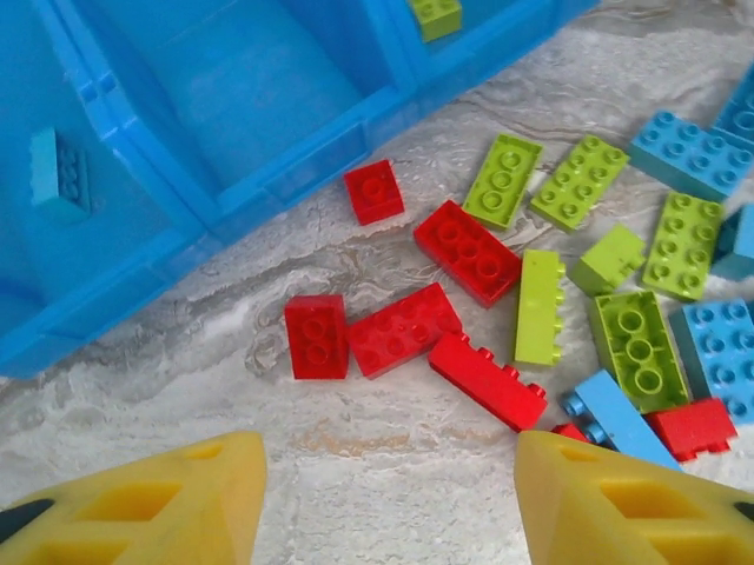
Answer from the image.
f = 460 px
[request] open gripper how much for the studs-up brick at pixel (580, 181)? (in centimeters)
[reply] Close to 3.2 centimeters.
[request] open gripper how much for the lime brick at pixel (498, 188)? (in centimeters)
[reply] Close to 3.2 centimeters.
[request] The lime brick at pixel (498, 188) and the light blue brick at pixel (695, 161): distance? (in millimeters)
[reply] 114 millimeters
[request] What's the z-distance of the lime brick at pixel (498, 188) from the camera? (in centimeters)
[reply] Maybe 29.7 centimeters.
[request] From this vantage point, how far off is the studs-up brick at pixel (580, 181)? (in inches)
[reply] 11.5 inches.
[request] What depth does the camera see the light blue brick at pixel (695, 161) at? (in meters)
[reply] Approximately 0.270 meters.
